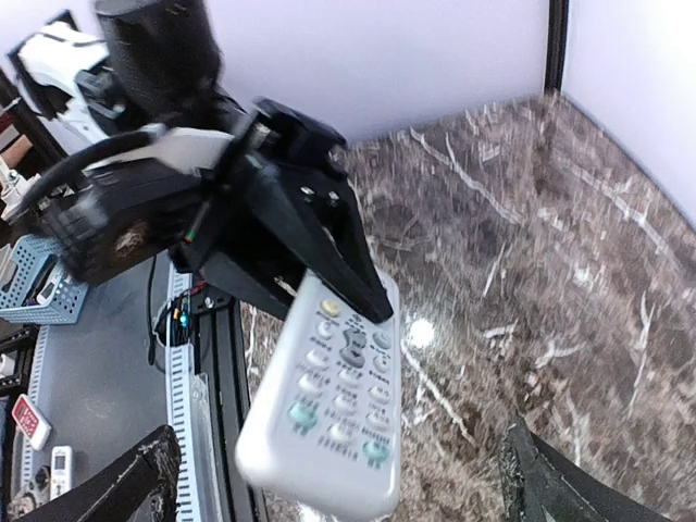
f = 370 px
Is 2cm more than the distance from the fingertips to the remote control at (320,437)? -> Yes.
